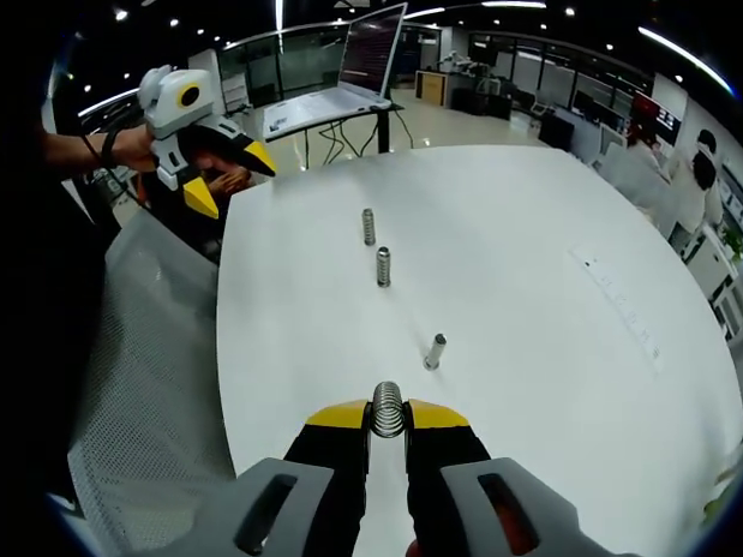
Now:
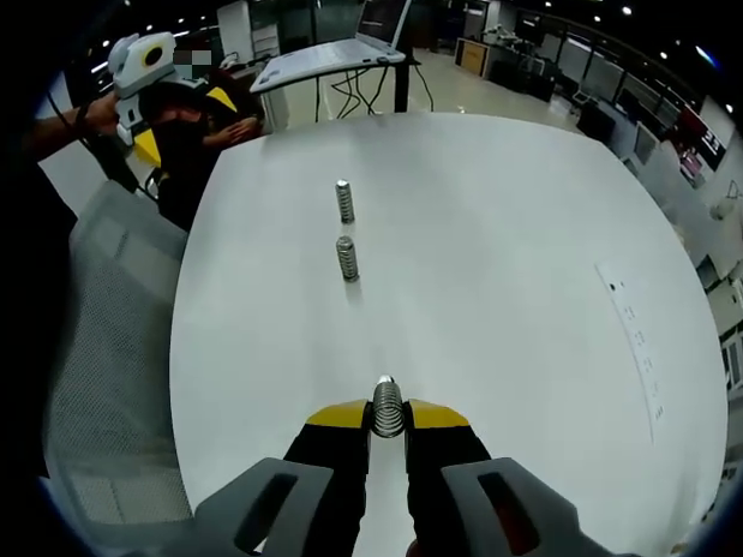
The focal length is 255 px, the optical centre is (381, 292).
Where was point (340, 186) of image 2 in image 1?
[365, 213]
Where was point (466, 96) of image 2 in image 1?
[431, 128]
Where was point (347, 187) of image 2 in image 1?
[371, 214]
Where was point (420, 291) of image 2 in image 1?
[440, 288]
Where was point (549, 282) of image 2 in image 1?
[535, 269]
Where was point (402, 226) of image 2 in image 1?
[414, 243]
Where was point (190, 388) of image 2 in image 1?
[245, 400]
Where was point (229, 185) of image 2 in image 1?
[249, 224]
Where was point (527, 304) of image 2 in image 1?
[522, 286]
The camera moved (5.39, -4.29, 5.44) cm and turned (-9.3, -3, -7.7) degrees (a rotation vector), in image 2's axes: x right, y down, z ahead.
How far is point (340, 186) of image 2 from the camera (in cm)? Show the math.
Match in image 1: (365, 213)
Lens distortion: too large to triangulate
Depth by eye ≈ 24.3 cm
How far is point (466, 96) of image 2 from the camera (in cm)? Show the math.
Match in image 1: (431, 128)
Lens distortion: too large to triangulate
Depth by eye ≈ 245.1 cm
